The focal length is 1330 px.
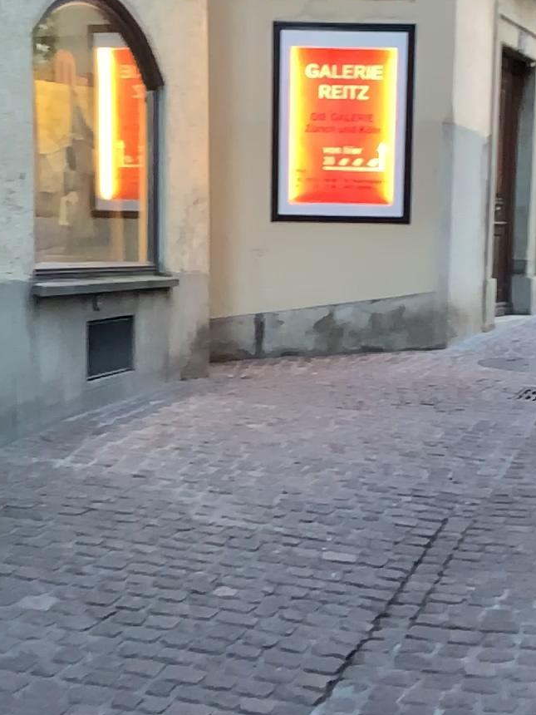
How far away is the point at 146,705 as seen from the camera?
10.6 ft

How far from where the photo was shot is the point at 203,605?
3970mm

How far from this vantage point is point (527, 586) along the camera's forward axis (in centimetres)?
415

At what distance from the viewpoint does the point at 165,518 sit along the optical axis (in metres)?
4.84
